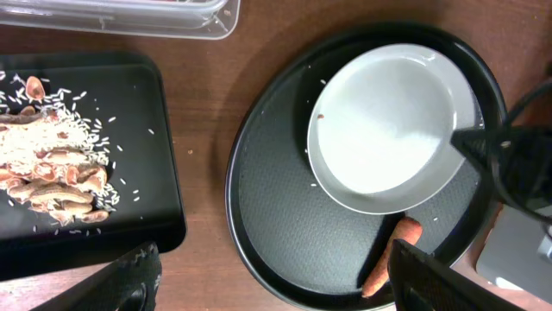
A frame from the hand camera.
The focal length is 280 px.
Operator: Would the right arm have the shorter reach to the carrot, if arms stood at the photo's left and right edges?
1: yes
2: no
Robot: 1
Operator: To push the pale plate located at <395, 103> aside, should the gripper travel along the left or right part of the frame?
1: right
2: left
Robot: 1
